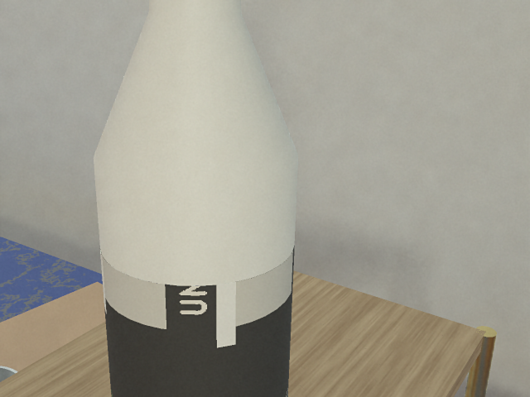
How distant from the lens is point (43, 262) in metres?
1.06

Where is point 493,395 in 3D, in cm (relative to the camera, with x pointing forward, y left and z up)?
(90.0, -32.8, -28.3)

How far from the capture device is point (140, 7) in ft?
3.42

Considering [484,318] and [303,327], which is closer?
[303,327]

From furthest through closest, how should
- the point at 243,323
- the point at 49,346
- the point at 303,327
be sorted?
the point at 49,346 > the point at 303,327 > the point at 243,323

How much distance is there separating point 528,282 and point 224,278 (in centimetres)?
71.3

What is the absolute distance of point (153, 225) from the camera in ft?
0.68

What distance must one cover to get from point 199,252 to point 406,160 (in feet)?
2.29

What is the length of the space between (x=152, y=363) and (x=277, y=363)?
1.95 inches

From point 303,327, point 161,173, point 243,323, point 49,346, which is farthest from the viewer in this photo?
point 49,346

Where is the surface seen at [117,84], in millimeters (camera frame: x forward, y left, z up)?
(1121, 263, 203)

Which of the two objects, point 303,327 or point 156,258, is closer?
point 156,258

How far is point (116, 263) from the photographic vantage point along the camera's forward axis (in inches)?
8.80

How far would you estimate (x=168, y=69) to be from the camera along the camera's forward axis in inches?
8.04

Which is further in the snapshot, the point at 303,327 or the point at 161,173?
the point at 303,327

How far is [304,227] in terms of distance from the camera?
0.99m

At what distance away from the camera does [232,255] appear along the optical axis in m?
0.21

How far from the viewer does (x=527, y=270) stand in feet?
2.70

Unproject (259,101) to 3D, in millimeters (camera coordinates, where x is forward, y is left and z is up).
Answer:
(215, 2, 33)

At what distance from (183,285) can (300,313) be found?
284 mm

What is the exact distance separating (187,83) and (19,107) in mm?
1193

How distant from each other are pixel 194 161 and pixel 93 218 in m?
1.11

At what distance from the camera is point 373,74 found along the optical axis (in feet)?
2.81
